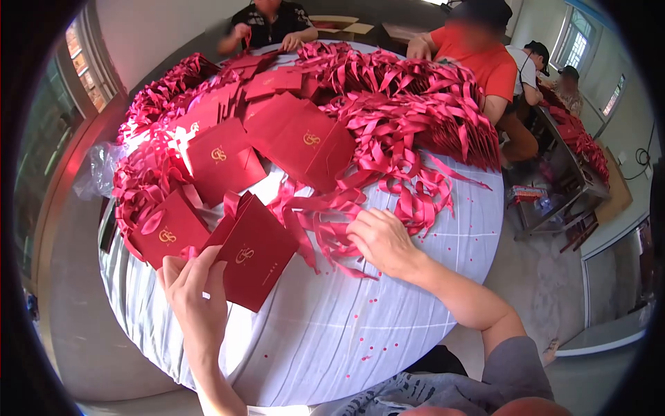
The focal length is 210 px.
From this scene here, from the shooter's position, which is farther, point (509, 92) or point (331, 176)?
point (509, 92)

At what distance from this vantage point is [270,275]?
0.309 meters

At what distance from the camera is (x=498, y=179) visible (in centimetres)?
44.5

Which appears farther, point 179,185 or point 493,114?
point 493,114

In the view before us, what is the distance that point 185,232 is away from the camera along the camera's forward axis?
0.976 ft

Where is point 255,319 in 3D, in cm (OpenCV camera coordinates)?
(-13.8, 17.3, 29.0)

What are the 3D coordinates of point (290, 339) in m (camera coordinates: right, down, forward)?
(-0.079, 0.198, 0.278)

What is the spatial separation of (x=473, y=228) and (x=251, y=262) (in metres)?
0.410

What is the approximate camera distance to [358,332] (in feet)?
0.949

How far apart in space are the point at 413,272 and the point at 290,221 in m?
0.214

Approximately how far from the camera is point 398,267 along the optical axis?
284mm

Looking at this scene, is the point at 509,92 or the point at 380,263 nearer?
the point at 380,263

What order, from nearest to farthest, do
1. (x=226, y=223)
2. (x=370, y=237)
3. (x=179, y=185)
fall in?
(x=226, y=223), (x=370, y=237), (x=179, y=185)

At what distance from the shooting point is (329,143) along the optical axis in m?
0.386

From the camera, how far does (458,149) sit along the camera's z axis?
0.408 metres

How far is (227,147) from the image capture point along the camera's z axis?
0.373 metres

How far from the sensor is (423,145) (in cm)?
43.1

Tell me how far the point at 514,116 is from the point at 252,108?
161.5 cm

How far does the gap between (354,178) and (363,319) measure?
0.829 ft

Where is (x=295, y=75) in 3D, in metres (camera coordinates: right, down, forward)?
(-0.119, -0.349, 0.459)

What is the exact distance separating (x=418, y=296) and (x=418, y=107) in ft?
1.245

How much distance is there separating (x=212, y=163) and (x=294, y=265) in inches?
10.33

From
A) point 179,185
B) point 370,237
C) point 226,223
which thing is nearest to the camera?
point 226,223
